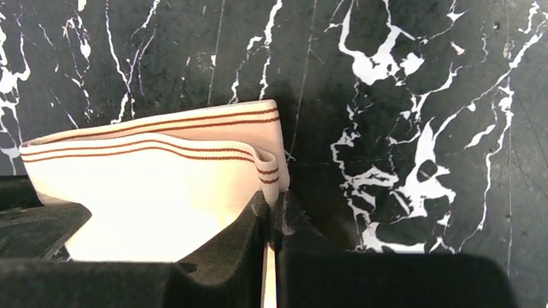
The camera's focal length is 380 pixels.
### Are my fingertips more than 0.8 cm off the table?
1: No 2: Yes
2

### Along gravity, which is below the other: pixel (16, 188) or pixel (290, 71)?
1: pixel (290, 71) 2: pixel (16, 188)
1

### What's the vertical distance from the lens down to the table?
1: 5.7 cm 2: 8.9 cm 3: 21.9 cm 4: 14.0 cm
4

